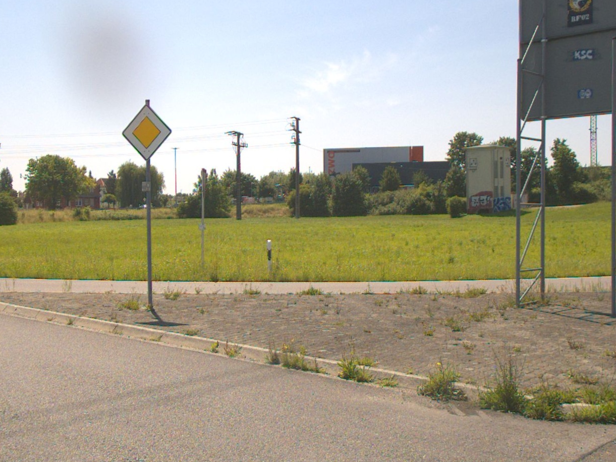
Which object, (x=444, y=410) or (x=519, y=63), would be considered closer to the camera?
(x=444, y=410)

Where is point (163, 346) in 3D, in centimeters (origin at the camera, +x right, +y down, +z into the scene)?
(-170, 130, 950)

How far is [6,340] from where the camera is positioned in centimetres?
988

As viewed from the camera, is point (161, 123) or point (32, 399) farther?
point (161, 123)

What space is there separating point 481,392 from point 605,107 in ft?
24.5

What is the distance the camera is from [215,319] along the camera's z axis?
1114 centimetres

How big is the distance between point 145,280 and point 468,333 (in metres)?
12.1

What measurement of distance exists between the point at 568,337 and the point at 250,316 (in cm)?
414

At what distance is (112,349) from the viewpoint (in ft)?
31.0

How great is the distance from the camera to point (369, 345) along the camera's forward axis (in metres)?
9.05

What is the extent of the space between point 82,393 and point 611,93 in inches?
375

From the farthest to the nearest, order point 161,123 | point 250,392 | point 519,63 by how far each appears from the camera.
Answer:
point 519,63 → point 161,123 → point 250,392

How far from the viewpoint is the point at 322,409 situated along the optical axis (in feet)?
21.8

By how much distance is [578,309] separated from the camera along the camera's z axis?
12450 mm

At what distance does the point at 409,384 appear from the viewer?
7584mm

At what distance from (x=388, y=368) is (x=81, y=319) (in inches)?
207

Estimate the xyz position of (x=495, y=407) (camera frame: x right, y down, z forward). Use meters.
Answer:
(1.54, 1.38, 6.84)

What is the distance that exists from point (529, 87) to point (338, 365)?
7.49m

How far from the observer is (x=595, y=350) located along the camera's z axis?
350 inches

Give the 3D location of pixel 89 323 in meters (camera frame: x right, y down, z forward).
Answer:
(-3.07, 1.23, 11.24)

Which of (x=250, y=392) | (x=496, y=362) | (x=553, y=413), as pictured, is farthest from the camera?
(x=496, y=362)

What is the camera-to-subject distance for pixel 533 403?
266 inches

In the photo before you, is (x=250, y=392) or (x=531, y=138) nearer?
(x=250, y=392)
